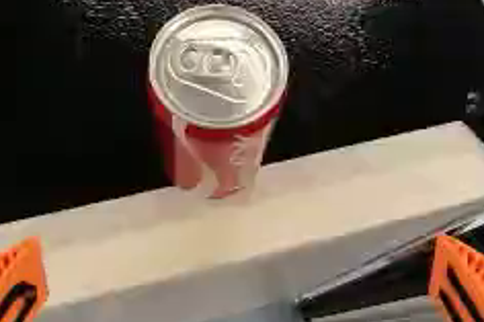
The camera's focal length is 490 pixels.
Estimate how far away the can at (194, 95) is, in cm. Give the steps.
Physical span ~ 5.2 cm
Edges: (148, 85), (278, 114)
Span in pixels = sqrt((278 - 148)**2 + (114 - 85)**2) = 133 px
Distance from the camera = focal length * physical span / span in pixels = 490 * 5.2 / 133 = 19.2 cm
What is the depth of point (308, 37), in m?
0.327
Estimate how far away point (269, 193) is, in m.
0.283
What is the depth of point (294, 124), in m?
0.302
